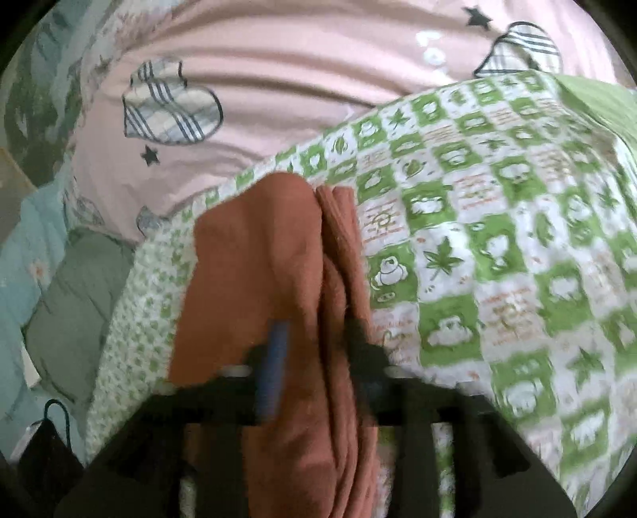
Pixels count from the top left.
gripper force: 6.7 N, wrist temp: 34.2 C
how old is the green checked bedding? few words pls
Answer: Can't tell from a photo.
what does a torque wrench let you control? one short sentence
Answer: It lets you control how much torque is applied when tightening a fastener.
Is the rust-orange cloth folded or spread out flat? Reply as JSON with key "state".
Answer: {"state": "folded"}
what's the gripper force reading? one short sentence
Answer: The gripper force reads 6.7 N.
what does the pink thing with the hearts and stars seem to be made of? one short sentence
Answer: It looks like soft woven fabric, probably cotton or a similar textile.
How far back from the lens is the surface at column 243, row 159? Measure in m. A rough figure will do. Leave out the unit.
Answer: 0.37
